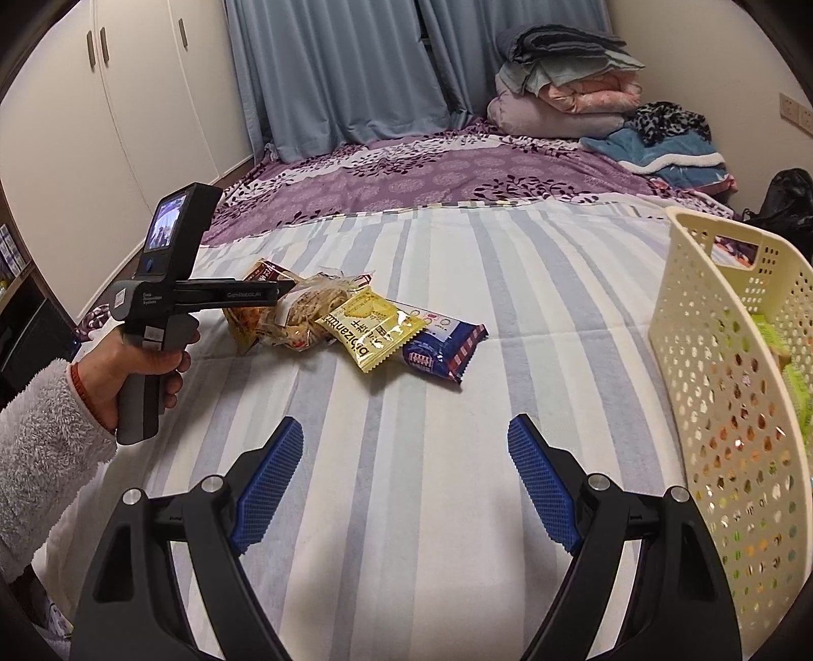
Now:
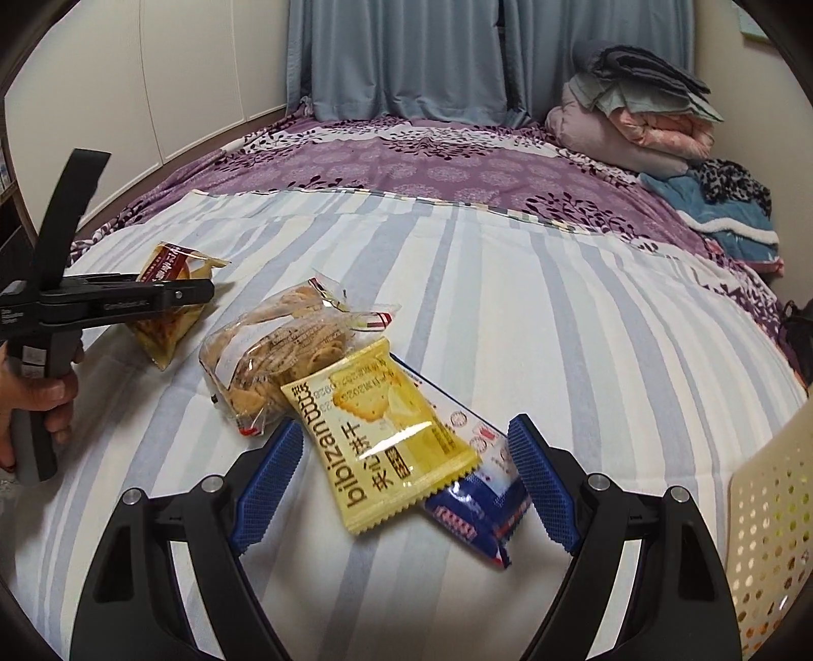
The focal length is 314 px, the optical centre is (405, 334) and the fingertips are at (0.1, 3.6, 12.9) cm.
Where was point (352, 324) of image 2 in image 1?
[349, 287]
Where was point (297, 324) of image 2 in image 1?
[317, 289]
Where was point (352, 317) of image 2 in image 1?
[349, 283]
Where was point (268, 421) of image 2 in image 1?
[311, 342]
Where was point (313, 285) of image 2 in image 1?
[321, 275]
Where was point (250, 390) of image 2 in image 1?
[297, 325]
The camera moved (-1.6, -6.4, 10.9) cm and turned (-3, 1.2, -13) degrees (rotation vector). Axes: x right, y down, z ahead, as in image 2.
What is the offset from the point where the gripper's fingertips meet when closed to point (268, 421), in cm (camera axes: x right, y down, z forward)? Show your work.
Same point in image 1: (311, 342)
Lens distortion: too large to triangulate
Depth: about 13.7 cm
Right of the camera: about -6.7 cm
Down from the camera: about 4.2 cm
From the fingertips = (right, down, depth) - fingertips = (-6.7, 4.2, 13.7) - (0.1, 3.6, 12.9) = (-6.8, 0.6, 0.8) cm
Would closing now pinch that exact spot? no
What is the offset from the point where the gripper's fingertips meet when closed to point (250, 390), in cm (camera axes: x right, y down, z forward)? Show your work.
Same point in image 1: (297, 325)
Lens distortion: too large to triangulate
Depth: about 12.6 cm
Right of the camera: about -6.9 cm
Down from the camera: about 2.5 cm
From the fingertips = (right, down, depth) - fingertips = (-6.9, 2.5, 12.6) - (0.1, 3.6, 12.9) = (-7.0, -1.1, -0.3) cm
Would closing now pinch that exact spot? no
